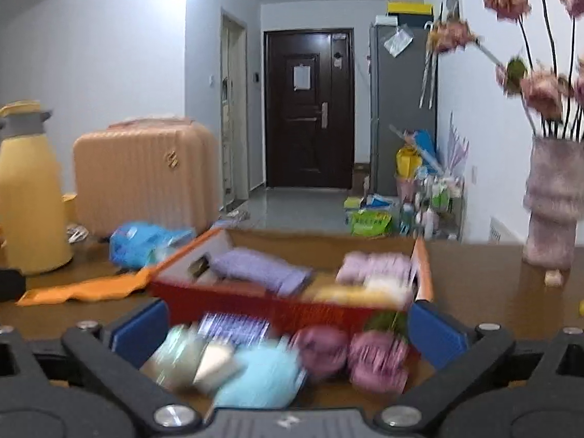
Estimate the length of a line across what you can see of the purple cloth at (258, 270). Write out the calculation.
Actual size ≈ 13.9 cm
Edges: (217, 257), (305, 285)
Size in the image = sqrt((305 - 217)^2 + (285 - 257)^2) = 92 px
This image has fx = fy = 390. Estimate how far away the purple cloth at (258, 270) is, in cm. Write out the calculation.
Depth = focal length * actual size / size in the image = 390 * 13.9 / 92 = 58.9 cm
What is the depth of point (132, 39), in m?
2.783
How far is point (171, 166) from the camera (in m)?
0.697
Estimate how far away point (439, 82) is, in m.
2.766
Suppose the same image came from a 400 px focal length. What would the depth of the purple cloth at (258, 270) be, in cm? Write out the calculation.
Depth = focal length * actual size / size in the image = 400 * 13.9 / 92 = 60.4 cm
